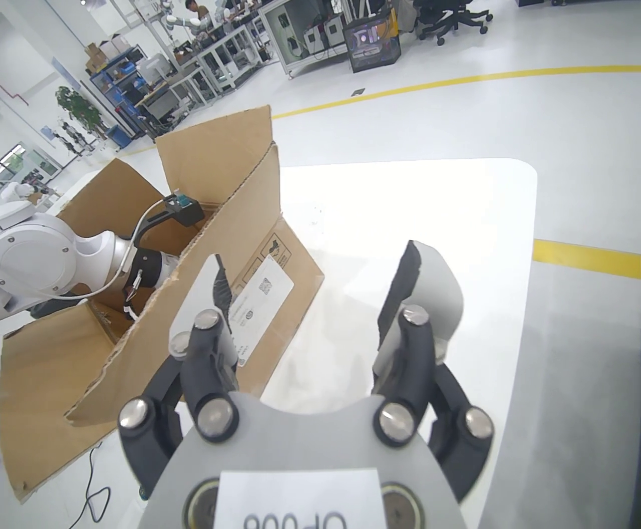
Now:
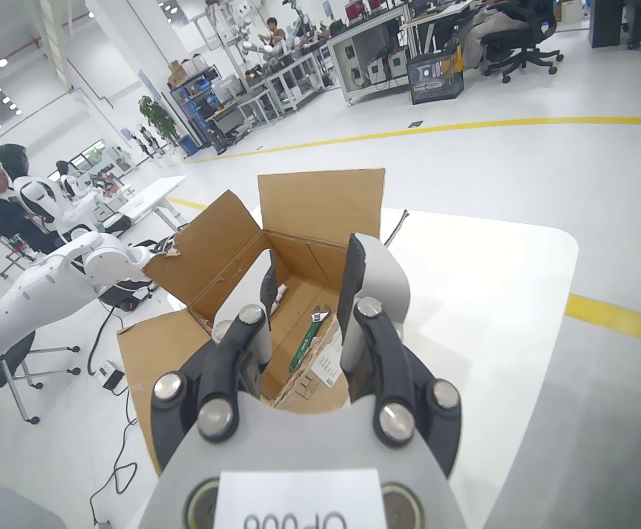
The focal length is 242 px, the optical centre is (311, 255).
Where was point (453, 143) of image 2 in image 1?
[398, 107]
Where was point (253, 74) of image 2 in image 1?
[182, 51]
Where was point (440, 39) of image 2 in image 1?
[374, 4]
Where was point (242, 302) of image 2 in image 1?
moved
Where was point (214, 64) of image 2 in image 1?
[137, 44]
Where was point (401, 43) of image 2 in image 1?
[336, 10]
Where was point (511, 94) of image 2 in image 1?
[446, 55]
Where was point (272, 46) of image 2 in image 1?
[199, 19]
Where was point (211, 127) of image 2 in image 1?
[142, 114]
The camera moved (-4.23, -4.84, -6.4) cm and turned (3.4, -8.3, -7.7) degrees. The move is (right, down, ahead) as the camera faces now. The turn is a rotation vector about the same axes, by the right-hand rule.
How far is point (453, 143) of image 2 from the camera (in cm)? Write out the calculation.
Match in image 1: (398, 107)
Lens distortion: too large to triangulate
Estimated depth ≈ 181.3 cm
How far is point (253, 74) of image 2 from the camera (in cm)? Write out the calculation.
Match in image 1: (182, 51)
Lens distortion: too large to triangulate
Estimated depth ≈ 465.4 cm
